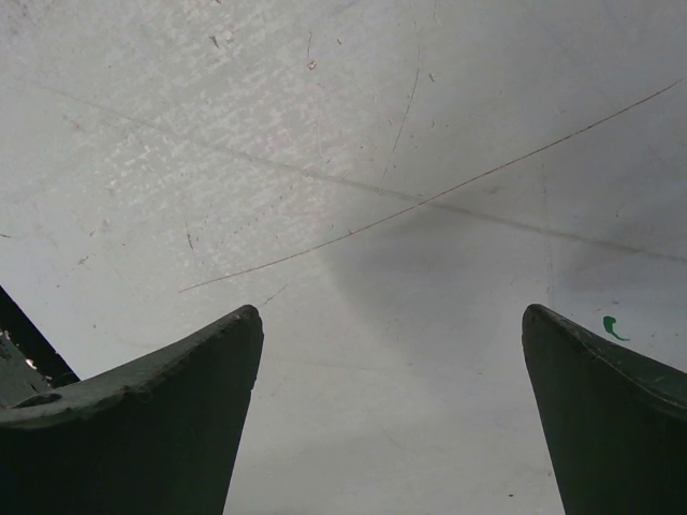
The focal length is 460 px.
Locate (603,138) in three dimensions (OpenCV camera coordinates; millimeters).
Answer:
(75, -34, 126)

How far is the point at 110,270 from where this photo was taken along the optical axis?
211mm

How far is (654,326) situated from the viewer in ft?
0.478

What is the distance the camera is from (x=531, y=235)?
0.478ft

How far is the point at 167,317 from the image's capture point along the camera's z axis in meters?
0.213

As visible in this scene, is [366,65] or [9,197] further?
[9,197]

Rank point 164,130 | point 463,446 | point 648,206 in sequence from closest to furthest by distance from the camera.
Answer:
point 648,206 → point 164,130 → point 463,446

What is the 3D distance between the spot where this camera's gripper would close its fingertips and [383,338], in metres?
0.037

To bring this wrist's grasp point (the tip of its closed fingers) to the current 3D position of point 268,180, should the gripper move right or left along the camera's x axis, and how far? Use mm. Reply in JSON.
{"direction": "left", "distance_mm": 41}

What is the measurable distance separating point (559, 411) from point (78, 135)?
18.9cm

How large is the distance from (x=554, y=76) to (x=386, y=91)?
4.9 centimetres

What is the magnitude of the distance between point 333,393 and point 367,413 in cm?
1.8

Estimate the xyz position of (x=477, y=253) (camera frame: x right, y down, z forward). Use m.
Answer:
(0.046, -0.001, 0.155)

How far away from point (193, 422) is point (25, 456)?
46 millimetres

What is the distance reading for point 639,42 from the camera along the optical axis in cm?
11.3

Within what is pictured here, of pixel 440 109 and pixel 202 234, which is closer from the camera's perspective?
pixel 440 109

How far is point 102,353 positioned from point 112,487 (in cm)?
18.3

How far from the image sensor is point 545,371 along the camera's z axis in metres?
0.121

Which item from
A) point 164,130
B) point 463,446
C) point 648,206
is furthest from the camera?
point 463,446

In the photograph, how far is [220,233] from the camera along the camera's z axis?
184 millimetres

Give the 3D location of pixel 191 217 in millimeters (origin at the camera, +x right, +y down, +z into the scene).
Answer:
(-58, -15, 185)

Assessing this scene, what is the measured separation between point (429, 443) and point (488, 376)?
4.8 cm

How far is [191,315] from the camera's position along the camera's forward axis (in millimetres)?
209

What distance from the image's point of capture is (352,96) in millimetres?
144

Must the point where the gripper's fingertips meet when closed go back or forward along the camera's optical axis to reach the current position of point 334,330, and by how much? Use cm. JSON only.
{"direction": "forward", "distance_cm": 4.0}

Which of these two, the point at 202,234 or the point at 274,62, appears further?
the point at 202,234

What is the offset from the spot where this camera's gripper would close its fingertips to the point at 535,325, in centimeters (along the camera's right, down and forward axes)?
(4.1, 0.2, -1.8)
